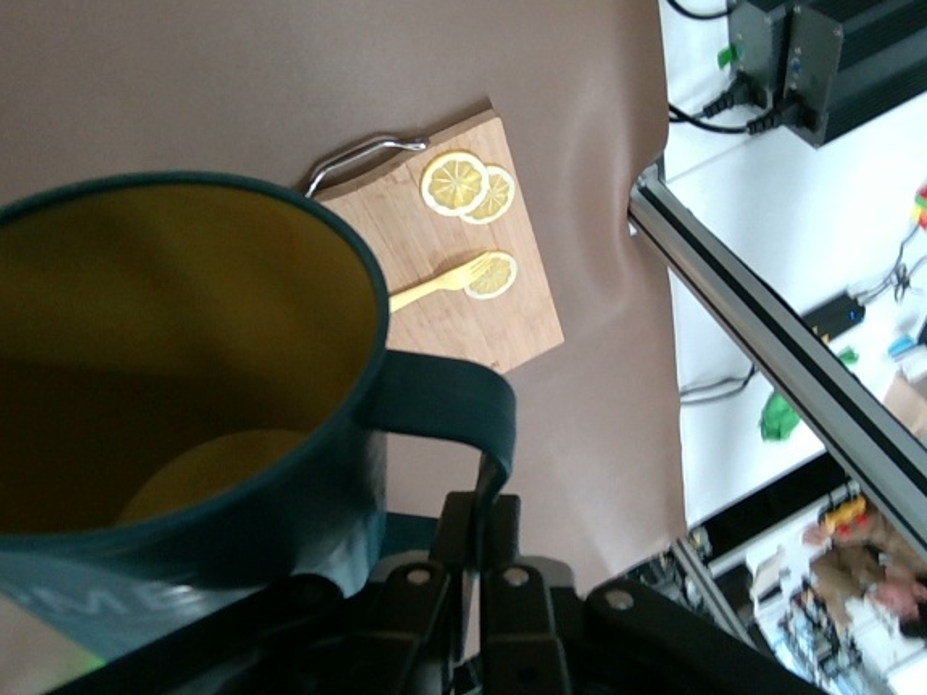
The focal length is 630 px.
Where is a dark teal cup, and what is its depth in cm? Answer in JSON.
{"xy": [202, 381], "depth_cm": 16.1}
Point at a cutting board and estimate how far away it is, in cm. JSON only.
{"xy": [500, 332], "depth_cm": 69.6}
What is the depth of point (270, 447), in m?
0.175
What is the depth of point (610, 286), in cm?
73.3
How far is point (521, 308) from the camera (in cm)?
68.2
